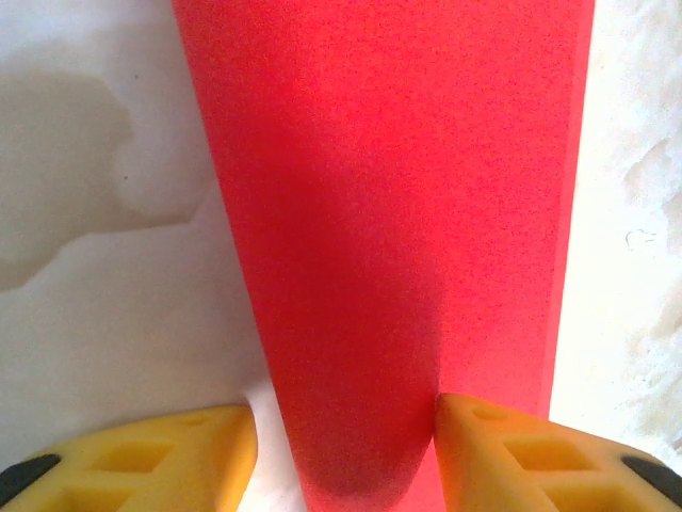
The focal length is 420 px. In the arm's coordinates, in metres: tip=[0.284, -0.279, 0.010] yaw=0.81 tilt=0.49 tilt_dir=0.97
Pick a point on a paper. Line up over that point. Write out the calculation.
Paper: at (405, 192)
Going straight down, the gripper lands at: (337, 412)
Gap right in the picture: about 0.011 m
Gap up in the picture: about 0.049 m
Picture right, in the arm's axes = (cos(yaw), sin(yaw)) = (cos(0.81), sin(0.81)) = (0.689, 0.724)
Picture up, in the arm's axes = (-sin(yaw), cos(yaw)) = (-0.724, 0.689)
Move = gap right * picture right + gap up * picture up = 0.011 * (0.689, 0.724) + 0.049 * (-0.724, 0.689) = (-0.028, 0.042) m
New position = tip + move = (0.284, -0.279) + (-0.028, 0.042) = (0.256, -0.237) m
Distance to move = sqrt((-0.028)^2 + 0.042^2) = 0.050 m
Lined up before moving (within 0.02 m)? 0.050 >= 0.02, so no
